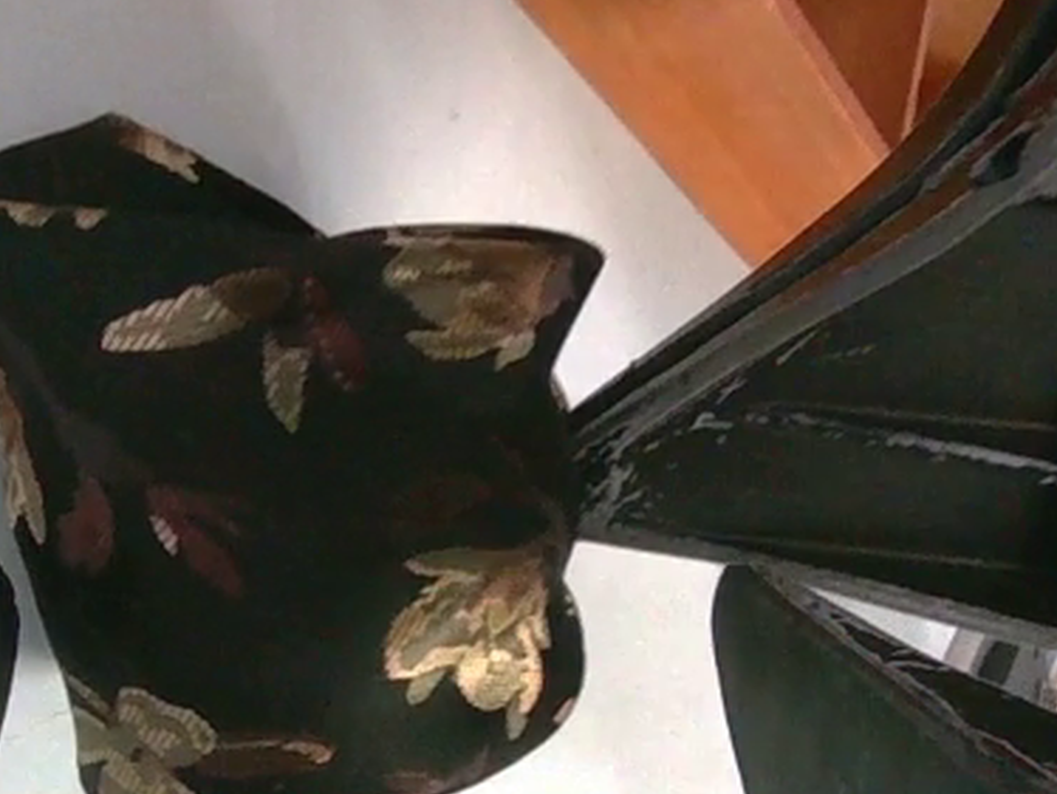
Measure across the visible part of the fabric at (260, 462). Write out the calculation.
True span ≈ 6.5 cm
Edge pixels: (16, 522), (557, 390)
Apparent span = √((557 − 16)² + (522 − 390)²) = 557 px
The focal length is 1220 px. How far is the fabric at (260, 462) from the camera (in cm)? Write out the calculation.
Depth = focal length × true span / apparent span = 1220 × 6.5 / 557 = 14.2 cm
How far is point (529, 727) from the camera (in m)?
0.148
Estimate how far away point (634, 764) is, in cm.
28.8
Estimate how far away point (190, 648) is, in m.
0.135
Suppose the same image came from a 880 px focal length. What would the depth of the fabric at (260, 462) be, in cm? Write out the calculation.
Depth = focal length × true span / apparent span = 880 × 6.5 / 557 = 10.3 cm
